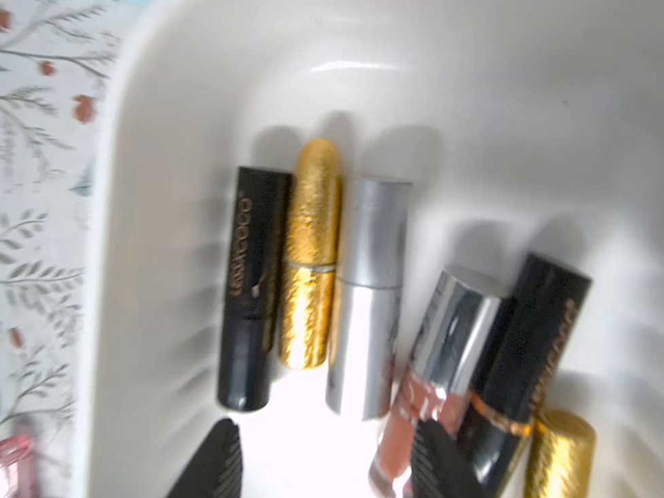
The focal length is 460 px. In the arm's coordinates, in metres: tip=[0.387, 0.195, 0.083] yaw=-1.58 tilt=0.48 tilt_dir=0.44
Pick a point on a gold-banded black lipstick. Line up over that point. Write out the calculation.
Gold-banded black lipstick: at (527, 353)
Spot straight below the gripper: (372, 350)
Offset right in the image ≈ 0.046 m
Offset up in the image ≈ 0.004 m
Image right, in the arm's axes = (cos(yaw), sin(yaw)) = (cos(-1.58), sin(-1.58)) = (-0.009, -1.000)
Image up, in the arm's axes = (-sin(yaw), cos(yaw)) = (1.000, -0.009)
Move = offset right * image right + offset up * image up = 0.046 * (-0.009, -1.000) + 0.004 * (1.000, -0.009) = (0.004, -0.046) m
New position = tip + move = (0.387, 0.195) + (0.004, -0.046) = (0.391, 0.149) m
Distance to move = sqrt(0.004^2 + (-0.046)^2) = 0.046 m
Lined up before the move (within 0.02 m)? 0.046 >= 0.02, so no
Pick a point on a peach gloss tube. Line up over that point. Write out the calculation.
Peach gloss tube: at (436, 373)
Spot straight below the gripper: (372, 350)
Offset right in the image ≈ 0.020 m
Offset up in the image ≈ -0.005 m
Image right, in the arm's axes = (cos(yaw), sin(yaw)) = (cos(-1.58), sin(-1.58)) = (-0.009, -1.000)
Image up, in the arm's axes = (-sin(yaw), cos(yaw)) = (1.000, -0.009)
Move = offset right * image right + offset up * image up = 0.020 * (-0.009, -1.000) + (-0.005) * (1.000, -0.009) = (-0.005, -0.020) m
New position = tip + move = (0.387, 0.195) + (-0.005, -0.020) = (0.382, 0.175) m
Distance to move = sqrt((-0.005)^2 + (-0.020)^2) = 0.021 m
Lined up before the move (within 0.02 m)? 0.021 >= 0.02, so no
